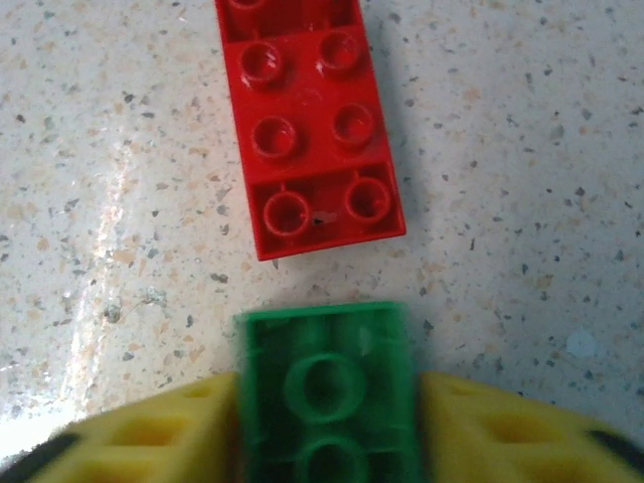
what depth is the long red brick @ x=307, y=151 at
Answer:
The long red brick @ x=307, y=151 sits about 8.3 cm away.
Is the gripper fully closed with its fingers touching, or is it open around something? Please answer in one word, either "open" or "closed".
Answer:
Open
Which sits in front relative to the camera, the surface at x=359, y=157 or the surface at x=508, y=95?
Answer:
Going with the surface at x=359, y=157.
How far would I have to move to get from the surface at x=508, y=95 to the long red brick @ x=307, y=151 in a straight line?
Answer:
It's about 6.2 cm.
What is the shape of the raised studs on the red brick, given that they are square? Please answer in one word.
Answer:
Round
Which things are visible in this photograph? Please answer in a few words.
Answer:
Two toy bricks, yellow gripper fingers and a speckled surface.
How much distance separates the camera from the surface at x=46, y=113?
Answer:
About 9.9 cm from the camera.
